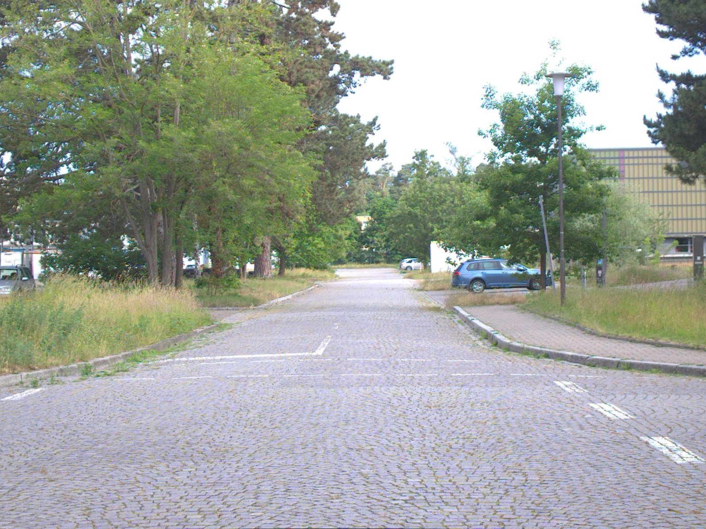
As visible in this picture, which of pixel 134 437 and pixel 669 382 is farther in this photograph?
pixel 669 382

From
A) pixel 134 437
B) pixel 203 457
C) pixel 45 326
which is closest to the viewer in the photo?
pixel 203 457

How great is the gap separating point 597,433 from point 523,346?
12.9m

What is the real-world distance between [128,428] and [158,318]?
594 inches

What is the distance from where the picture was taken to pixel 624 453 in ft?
36.6

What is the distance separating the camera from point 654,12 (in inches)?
1447

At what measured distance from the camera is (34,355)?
19.3 m

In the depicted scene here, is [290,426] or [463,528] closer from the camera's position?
[463,528]

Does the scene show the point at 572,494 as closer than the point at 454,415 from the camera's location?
Yes

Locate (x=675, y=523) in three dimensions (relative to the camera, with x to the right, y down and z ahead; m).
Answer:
(1.74, 1.39, 8.20)

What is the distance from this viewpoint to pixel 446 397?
16.0 m

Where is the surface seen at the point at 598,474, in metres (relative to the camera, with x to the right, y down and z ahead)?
(1.64, 1.39, 10.09)

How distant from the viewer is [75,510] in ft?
29.9

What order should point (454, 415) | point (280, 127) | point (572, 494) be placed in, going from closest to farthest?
1. point (572, 494)
2. point (454, 415)
3. point (280, 127)

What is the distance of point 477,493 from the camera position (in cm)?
942

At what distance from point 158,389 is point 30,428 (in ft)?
13.0

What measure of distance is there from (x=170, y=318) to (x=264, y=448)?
19.3 m

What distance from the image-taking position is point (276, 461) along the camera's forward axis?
11.0 meters

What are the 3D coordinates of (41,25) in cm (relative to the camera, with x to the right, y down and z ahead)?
(-1028, -784, 4973)

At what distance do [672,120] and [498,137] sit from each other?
8.71 m

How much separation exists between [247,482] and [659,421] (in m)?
4.77

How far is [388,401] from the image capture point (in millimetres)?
15438

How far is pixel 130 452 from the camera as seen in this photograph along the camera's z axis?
1162 centimetres
